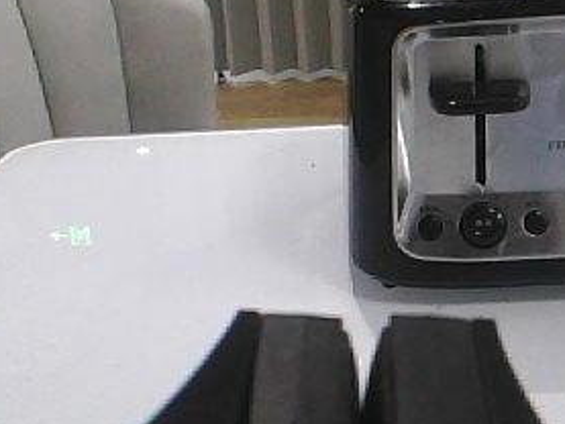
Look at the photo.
- depth to the spot at pixel (56, 25): 1606 millimeters.
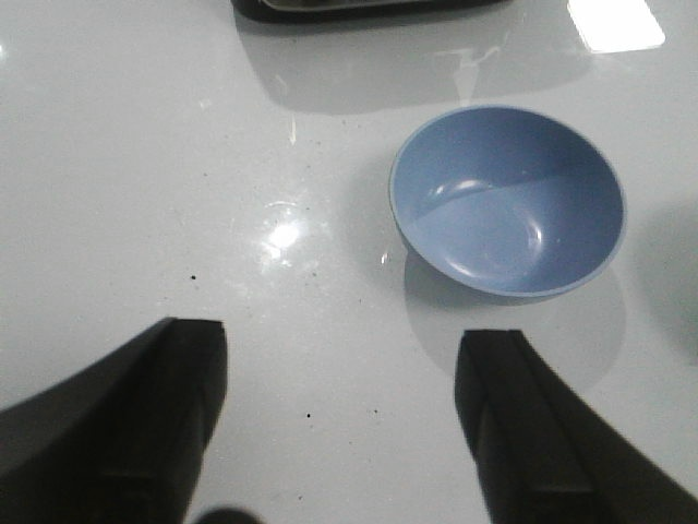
- depth to the blue bowl at (509, 201): 366 millimeters.
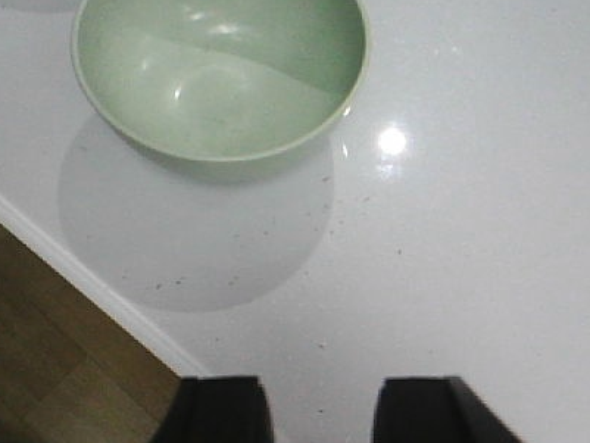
- depth to the spot at pixel (468, 115): 389 millimeters.
